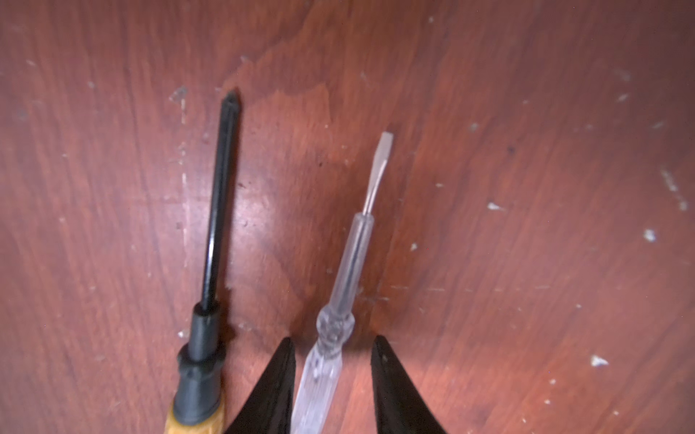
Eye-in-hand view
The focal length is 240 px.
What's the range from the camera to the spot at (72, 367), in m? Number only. 0.099
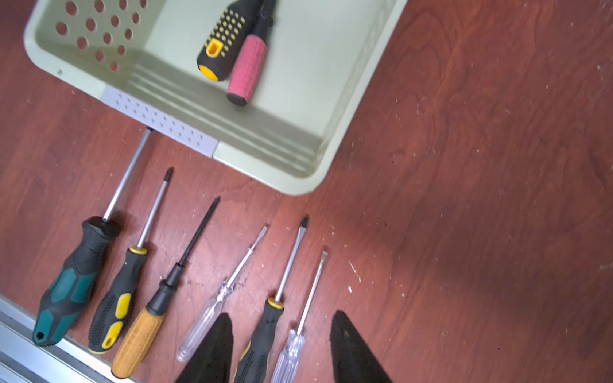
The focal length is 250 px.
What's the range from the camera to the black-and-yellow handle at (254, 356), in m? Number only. 0.198
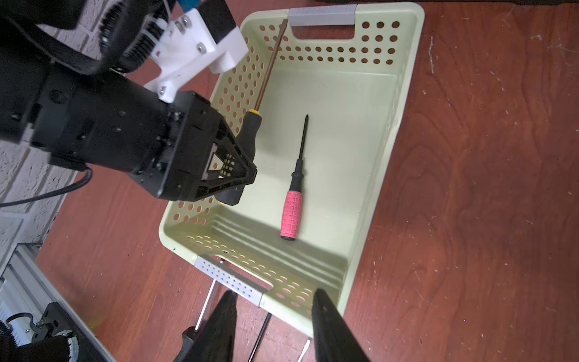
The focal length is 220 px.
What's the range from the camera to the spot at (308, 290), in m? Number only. 0.228
